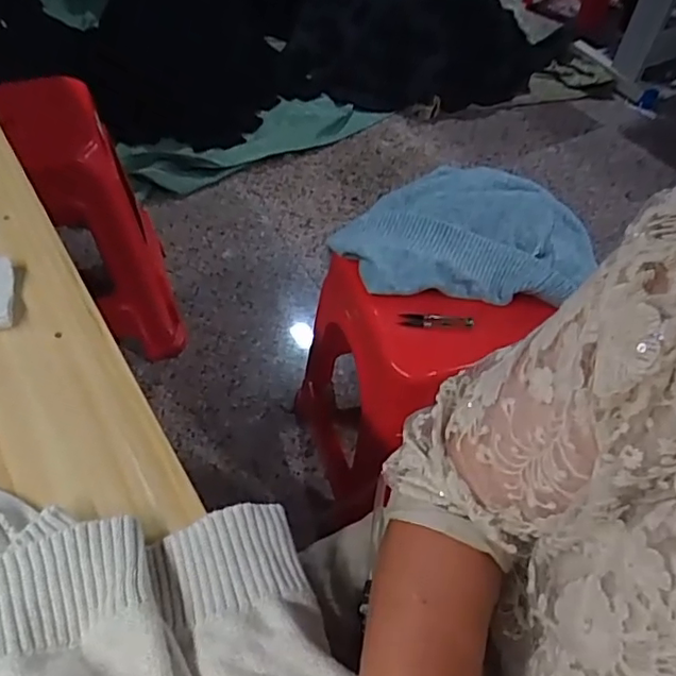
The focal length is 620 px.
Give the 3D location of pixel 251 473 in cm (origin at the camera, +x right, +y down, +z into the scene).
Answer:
(-17.4, 27.2, 123.7)

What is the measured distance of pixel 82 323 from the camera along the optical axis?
0.534m

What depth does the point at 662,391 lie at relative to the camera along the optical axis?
0.225 metres

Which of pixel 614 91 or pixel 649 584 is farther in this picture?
pixel 614 91

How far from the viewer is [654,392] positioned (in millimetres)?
227

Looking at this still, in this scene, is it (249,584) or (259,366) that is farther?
(259,366)

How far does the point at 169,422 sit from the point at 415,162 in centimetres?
117.5

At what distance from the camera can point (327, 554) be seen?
54.3 centimetres

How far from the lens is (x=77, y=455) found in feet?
1.520

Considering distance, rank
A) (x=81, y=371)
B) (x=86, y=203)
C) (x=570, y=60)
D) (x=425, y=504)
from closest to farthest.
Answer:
1. (x=425, y=504)
2. (x=81, y=371)
3. (x=86, y=203)
4. (x=570, y=60)

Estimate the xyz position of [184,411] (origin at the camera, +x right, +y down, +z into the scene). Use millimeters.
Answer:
(-328, 158, 1319)

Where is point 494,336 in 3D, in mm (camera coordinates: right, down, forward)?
(213, -2, 837)

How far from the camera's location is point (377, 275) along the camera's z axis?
878 mm

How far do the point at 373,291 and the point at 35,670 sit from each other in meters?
0.636

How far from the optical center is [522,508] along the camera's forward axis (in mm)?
319

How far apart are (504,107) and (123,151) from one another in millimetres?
1331

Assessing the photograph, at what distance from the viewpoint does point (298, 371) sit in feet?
4.598

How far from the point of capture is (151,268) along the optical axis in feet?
4.338

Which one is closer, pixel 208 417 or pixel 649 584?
pixel 649 584

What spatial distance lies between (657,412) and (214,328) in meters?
1.321

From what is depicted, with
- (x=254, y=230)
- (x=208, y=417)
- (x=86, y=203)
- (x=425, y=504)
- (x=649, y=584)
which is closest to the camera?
(x=649, y=584)

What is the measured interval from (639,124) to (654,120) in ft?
0.258

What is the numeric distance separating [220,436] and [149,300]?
332mm
